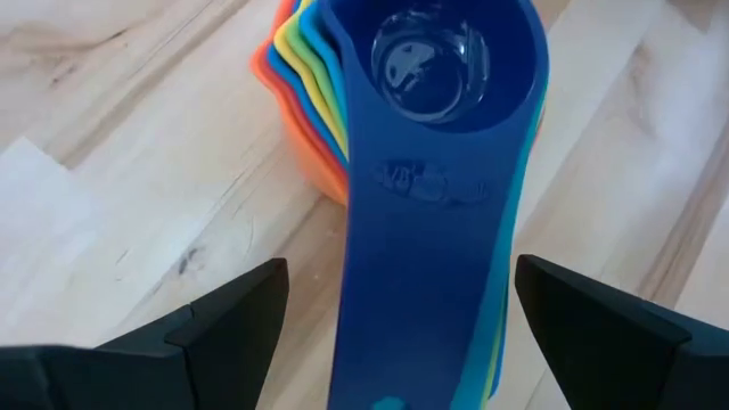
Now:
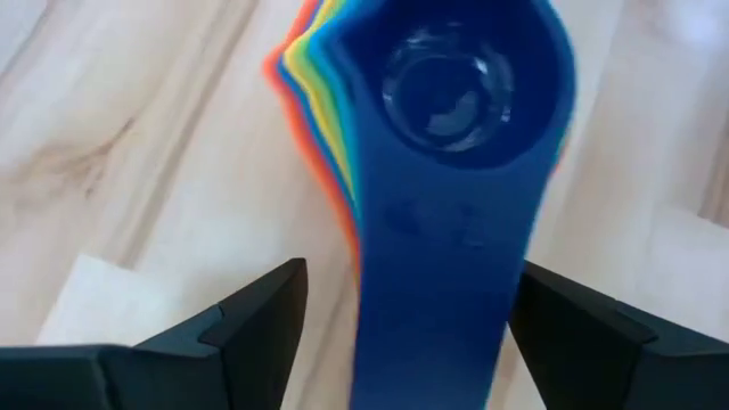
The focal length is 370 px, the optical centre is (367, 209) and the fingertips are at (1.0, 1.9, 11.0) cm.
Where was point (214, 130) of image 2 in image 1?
[202, 67]
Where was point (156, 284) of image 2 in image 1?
[90, 191]
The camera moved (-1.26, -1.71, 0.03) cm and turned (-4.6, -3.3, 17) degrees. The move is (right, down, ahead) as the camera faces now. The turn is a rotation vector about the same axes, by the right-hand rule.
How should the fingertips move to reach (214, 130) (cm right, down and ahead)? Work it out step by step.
In image 1: (202, 67)
Lens distortion: small
Without the rotation = (202, 67) rotated by (4.6, 3.3, -17) degrees = (184, 89)
Parallax in y = 89 − 130 = -41 px
Pixels from centre = 89 − 209 = -120 px
Depth = (focal length × move down − pixels from centre × move ahead) ÷ parallax = (370 × (-1.71) − (-120) × 0.03) ÷ (-41) = (-632.7 − (-3.6)) ÷ (-41) = -629.1 ÷ (-41) = 15.3 cm
Right of the camera = (x − centre x) × depth ÷ focal length = (214 − 367) × 15.3 ÷ 370 = -6.3 cm
Down from the camera = (y − centre y) × depth ÷ focal length = (130 − 209) × 15.3 ÷ 370 = -3.3 cm
From the fingertips = (right, down, depth) − fingertips = (-6.3, -3.3, 15.3) − (1.0, 1.9, 11.0) = (-7.3, -5.2, 4.3) cm
Between the fingers? no
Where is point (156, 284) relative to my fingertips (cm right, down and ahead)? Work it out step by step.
In image 1: (90, 191)
Lens distortion: small
Without the rotation = (90, 191) rotated by (4.6, 3.3, -17) degrees = (124, 238)
Parallax in y = 238 − 284 = -46 px
Pixels from centre = 238 − 209 = 29 px
Depth = (focal length × move down − pixels from centre × move ahead) ÷ parallax = (370 × (-1.71) − 29 × 0.03) ÷ (-46) = (-632.7 − 0.87) ÷ (-46) = -633.57 ÷ (-46) = 13.8 cm
Right of the camera = (x − centre x) × depth ÷ focal length = (156 − 367) × 13.8 ÷ 370 = -7.9 cm
Down from the camera = (y − centre y) × depth ÷ focal length = (284 − 209) × 13.8 ÷ 370 = 2.8 cm
From the fingertips = (right, down, depth) − fingertips = (-7.9, 2.8, 13.8) − (1.0, 1.9, 11.0) = (-8.9, 0.9, 2.8) cm
Between the fingers? no
